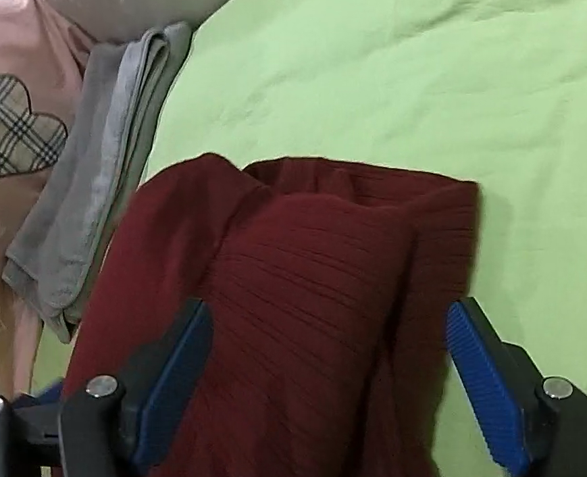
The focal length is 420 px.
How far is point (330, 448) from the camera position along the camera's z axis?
0.452 ft

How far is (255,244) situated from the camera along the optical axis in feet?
0.649

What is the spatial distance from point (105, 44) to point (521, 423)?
2.656 ft

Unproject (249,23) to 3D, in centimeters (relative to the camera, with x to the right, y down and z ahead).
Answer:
(-5.5, -24.6, 43.2)

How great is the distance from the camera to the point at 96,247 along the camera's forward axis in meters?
0.509

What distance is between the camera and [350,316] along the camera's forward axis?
6.21 inches

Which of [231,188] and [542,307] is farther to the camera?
[231,188]

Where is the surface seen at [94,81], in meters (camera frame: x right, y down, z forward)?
(-0.372, -0.275, 0.657)

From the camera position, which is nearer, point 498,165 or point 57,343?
point 498,165

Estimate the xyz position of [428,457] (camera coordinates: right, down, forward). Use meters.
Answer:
(0.053, 0.092, 0.147)

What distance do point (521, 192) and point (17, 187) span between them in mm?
749

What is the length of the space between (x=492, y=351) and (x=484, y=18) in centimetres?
22.2

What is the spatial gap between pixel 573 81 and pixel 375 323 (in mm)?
155

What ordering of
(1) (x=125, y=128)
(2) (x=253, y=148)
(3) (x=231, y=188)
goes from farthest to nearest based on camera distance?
(1) (x=125, y=128) > (2) (x=253, y=148) > (3) (x=231, y=188)

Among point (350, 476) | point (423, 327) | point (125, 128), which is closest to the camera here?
point (350, 476)

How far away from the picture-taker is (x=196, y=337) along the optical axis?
0.104m

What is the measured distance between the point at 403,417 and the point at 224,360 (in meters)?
0.078

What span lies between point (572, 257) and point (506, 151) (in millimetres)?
68

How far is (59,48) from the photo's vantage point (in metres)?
0.644

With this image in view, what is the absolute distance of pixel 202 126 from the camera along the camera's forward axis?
43.2 centimetres

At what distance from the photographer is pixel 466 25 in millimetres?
224

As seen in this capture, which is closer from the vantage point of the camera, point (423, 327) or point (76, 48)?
point (423, 327)

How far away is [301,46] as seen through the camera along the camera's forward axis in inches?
13.47
